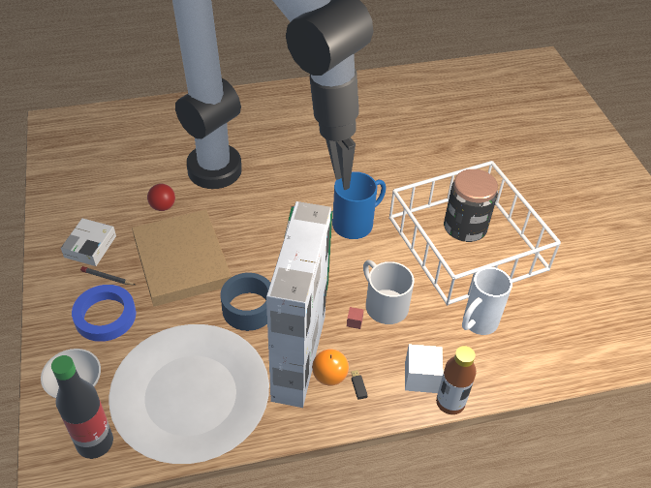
Measured from the camera, the pencil located at (106, 276) is one hundred forty-four centimetres away.
Going straight from the surface at (114, 230) to the box located at (88, 242) covers six centimetres.
In the depth comparison of the surface at (483, 404) and the surface at (114, 230), the closer one is the surface at (483, 404).
Of the two, the surface at (423, 374) and the box located at (88, 242), the one nearest the camera is the surface at (423, 374).
In camera coordinates, the plug located at (358, 385) has a depth of one hundred thirty centimetres.
The surface at (286, 139) appears at a camera distance of one hundred seventy-three centimetres.
